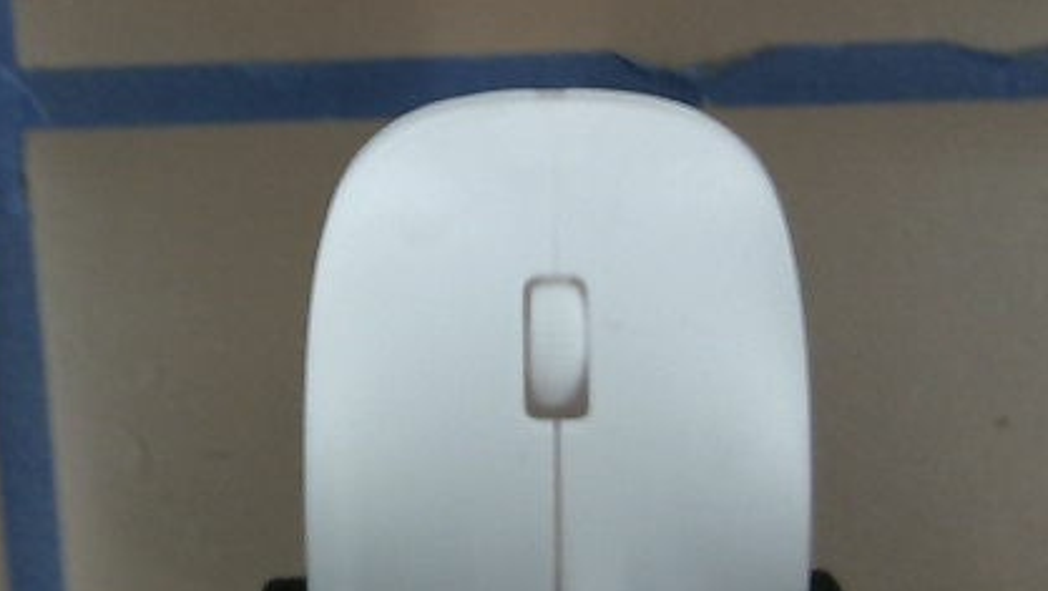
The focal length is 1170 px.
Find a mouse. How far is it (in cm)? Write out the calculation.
Pixel: (559, 433)
Endpoints: (305, 453), (807, 453)
Size in pixels = 807 - 305 = 502 px
True size ≈ 5.8 cm
Depth = focal length * true size / size in pixels = 1170 * 5.8 / 502 = 13.5 cm
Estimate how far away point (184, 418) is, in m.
0.199
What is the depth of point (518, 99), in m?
0.138
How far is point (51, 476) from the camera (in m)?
0.200
